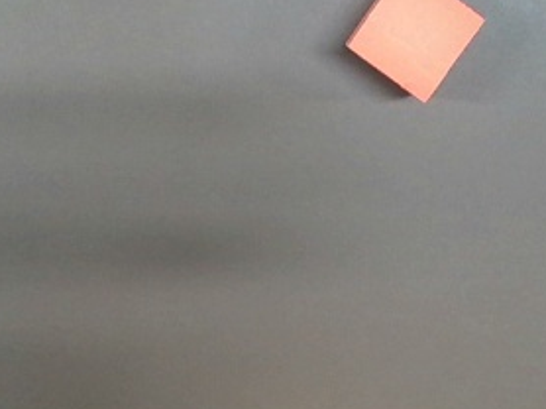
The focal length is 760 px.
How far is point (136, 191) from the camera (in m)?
0.56
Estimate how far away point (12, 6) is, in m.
0.53
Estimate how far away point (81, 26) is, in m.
0.53
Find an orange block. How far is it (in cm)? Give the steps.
Pixel: (415, 30)
Edge pixels: (374, 2), (456, 60)
Span in the image = sqrt((456 - 374)**2 + (60 - 2)**2) = 100 px
Physical span ~ 6.1 cm
Distance from the camera = focal length * physical span / span in the image = 760 * 6.1 / 100 = 46.4 cm
